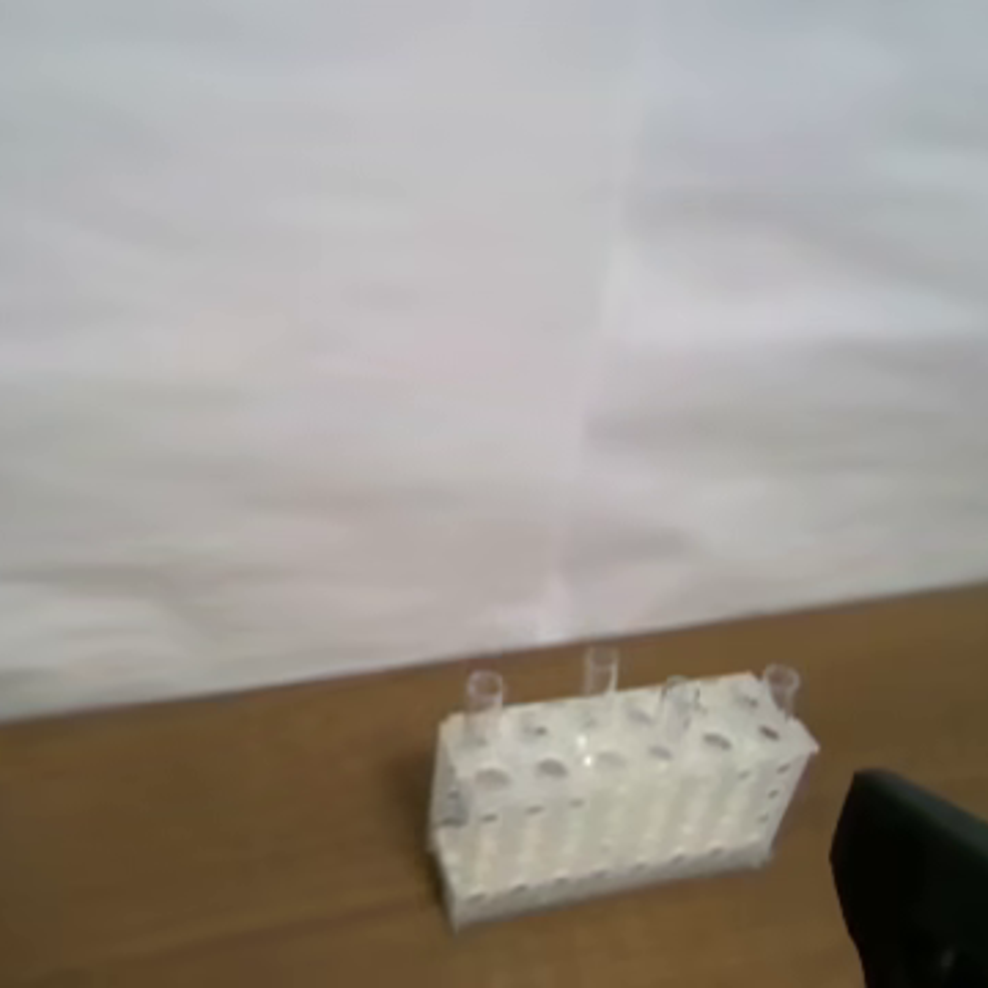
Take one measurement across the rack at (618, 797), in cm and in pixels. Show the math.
Real size ~ 19.1 cm
Edges: (430, 808), (806, 728)
Size in the image = sqrt((806 - 430)**2 + (808 - 728)**2) = 384 px
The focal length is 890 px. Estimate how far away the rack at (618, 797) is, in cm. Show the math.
Distance = focal length * real size / size in the image = 890 * 19.1 / 384 = 44.3 cm
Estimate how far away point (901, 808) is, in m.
0.087
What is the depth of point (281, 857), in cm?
46.7
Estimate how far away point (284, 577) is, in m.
0.534
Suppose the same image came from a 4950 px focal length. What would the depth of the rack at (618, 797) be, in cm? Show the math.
Distance = focal length * real size / size in the image = 4950 * 19.1 / 384 = 246.2 cm
